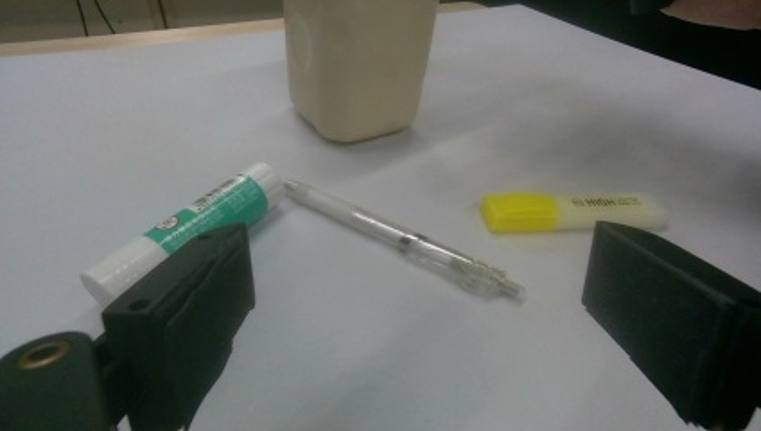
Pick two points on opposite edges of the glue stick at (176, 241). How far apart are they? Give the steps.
Real size ≈ 9.6 cm
Opposite edges: (92, 294), (278, 178)
Size in the image = √((278 − 92)² + (294 − 178)²) = 219 px
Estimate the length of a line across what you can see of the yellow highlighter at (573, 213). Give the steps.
Real size ≈ 2.0 cm
Opposite edges: (573, 196), (574, 229)
Size in the image = √((574 − 573)² + (229 − 196)²) = 33 px
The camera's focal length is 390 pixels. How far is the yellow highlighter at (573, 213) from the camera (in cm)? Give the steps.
Depth = focal length × real size / size in the image = 390 × 2.0 / 33 = 23.6 cm
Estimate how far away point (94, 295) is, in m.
0.155
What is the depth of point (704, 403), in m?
0.062
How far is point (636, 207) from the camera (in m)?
0.235
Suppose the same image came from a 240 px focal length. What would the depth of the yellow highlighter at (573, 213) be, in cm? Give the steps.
Depth = focal length × real size / size in the image = 240 × 2.0 / 33 = 14.5 cm
